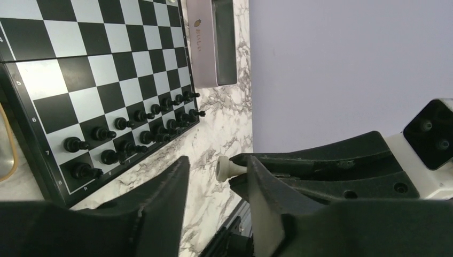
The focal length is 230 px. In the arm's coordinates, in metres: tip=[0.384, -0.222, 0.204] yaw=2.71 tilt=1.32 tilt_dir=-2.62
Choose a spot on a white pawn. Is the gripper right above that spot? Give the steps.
White pawn: pixel (228, 169)
Spot straight below the gripper: (55, 153)
Gap right in the image ≈ 0.009 m
Gap up in the image ≈ -0.007 m
Image right, in the arm's axes = (cos(yaw), sin(yaw)) = (cos(2.71), sin(2.71)) = (-0.908, 0.418)
Image up, in the arm's axes = (-sin(yaw), cos(yaw)) = (-0.418, -0.908)
Move = gap right × image right + gap up × image up = 0.009 × (-0.908, 0.418) + (-0.007) × (-0.418, -0.908) = (-0.005, 0.010) m
New position = tip + move = (0.384, -0.222) + (-0.005, 0.010) = (0.379, -0.212) m
Distance to move = √((-0.005)² + 0.010²) = 0.011 m
Lined up (within 0.02 m)? 0.011 < 0.02, so yes
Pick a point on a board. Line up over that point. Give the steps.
Board: pixel (95, 60)
Spot straight below the gripper: (55, 153)
Gap right in the image ≈ 0.035 m
Gap up in the image ≈ 0.100 m
Image right, in the arm's axes = (cos(yaw), sin(yaw)) = (cos(2.71), sin(2.71)) = (-0.908, 0.418)
Image up, in the arm's axes = (-sin(yaw), cos(yaw)) = (-0.418, -0.908)
Move = gap right × image right + gap up × image up = 0.035 × (-0.908, 0.418) + 0.100 × (-0.418, -0.908) = (-0.074, -0.076) m
New position = tip + move = (0.384, -0.222) + (-0.074, -0.076) = (0.310, -0.298) m
Distance to move = √((-0.074)² + (-0.076)²) = 0.106 m
Lined up before the move (within 0.02 m)? 0.106 ≥ 0.02, so no
